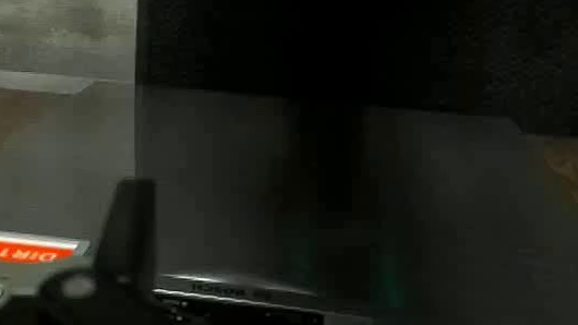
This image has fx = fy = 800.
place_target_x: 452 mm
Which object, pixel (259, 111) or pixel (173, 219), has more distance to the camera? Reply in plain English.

In terms of distance to the camera, between pixel (259, 111) and pixel (173, 219) the larger belongs to pixel (259, 111).

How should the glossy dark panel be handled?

Gently, without scratching it

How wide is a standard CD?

A standard CD is 12 cm across.

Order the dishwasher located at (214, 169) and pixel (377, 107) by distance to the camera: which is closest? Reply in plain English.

Measured from the camera, the closer of the dishwasher located at (214, 169) and pixel (377, 107) is the dishwasher located at (214, 169).

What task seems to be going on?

Opening or closing a dishwasher

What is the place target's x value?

The place target's x value is 452 mm.

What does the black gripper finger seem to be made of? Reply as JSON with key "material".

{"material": "plastic"}

